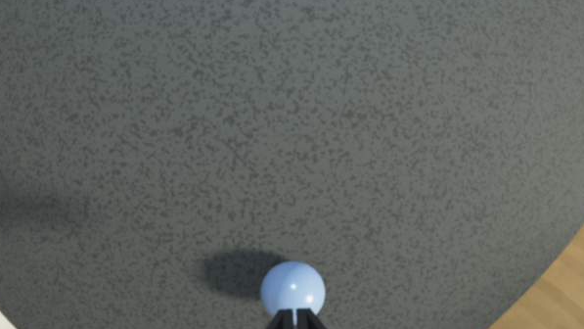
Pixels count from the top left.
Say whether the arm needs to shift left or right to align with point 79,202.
left

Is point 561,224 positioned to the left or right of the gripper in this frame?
right

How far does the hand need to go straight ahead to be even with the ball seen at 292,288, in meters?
approx. 0.060 meters

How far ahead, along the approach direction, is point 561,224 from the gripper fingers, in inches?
approx. 4.0 inches

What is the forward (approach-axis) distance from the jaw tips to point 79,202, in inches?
approx. 3.6 inches

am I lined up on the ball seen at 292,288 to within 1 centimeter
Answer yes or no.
no

